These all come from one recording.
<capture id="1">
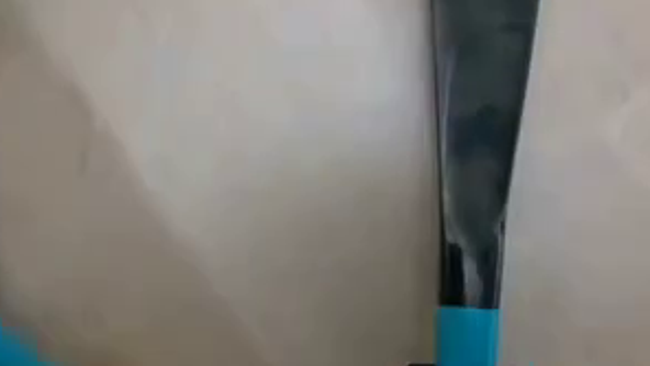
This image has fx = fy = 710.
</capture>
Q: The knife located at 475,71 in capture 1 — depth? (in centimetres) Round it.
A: 11 cm
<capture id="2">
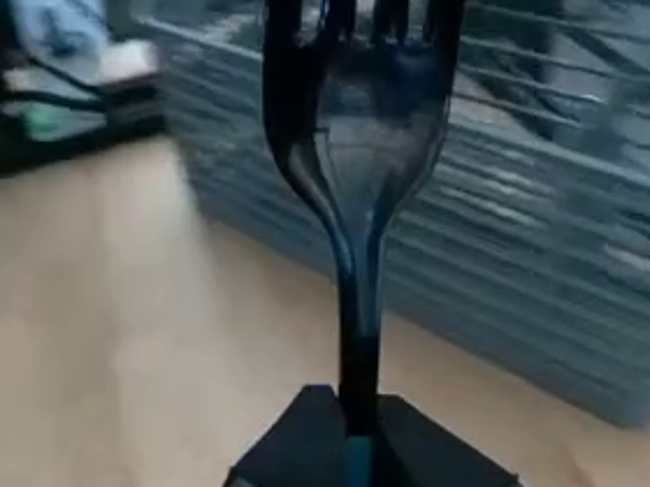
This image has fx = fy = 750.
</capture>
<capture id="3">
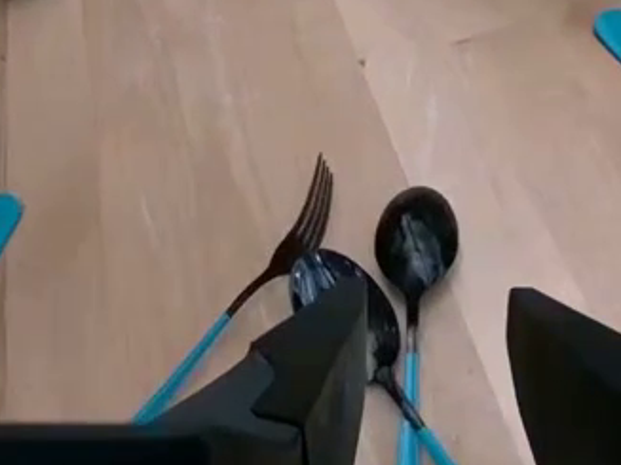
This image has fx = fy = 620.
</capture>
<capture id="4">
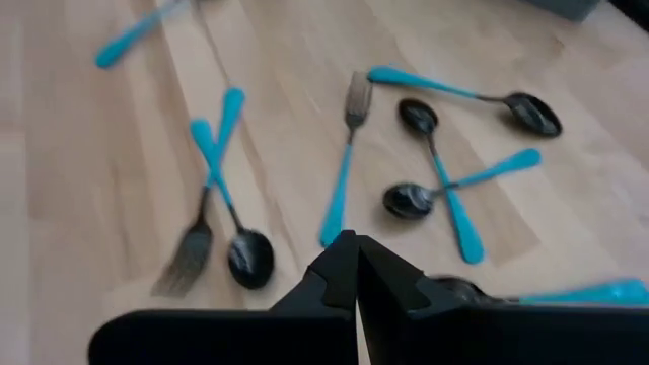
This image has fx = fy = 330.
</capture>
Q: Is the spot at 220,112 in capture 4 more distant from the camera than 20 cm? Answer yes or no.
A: yes
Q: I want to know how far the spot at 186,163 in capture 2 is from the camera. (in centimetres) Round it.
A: 47 cm
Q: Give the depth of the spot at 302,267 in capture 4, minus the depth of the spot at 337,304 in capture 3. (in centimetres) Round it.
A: 16 cm
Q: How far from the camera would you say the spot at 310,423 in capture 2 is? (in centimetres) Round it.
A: 9 cm
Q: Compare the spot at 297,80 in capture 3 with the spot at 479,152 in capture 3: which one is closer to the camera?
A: the spot at 479,152 in capture 3
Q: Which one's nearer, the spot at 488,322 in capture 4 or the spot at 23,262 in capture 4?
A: the spot at 488,322 in capture 4
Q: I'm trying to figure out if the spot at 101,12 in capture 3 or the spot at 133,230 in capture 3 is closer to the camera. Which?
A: the spot at 133,230 in capture 3
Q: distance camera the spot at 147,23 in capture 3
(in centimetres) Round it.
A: 36 cm
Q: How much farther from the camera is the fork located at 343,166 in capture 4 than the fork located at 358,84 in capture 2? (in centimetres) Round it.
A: 18 cm
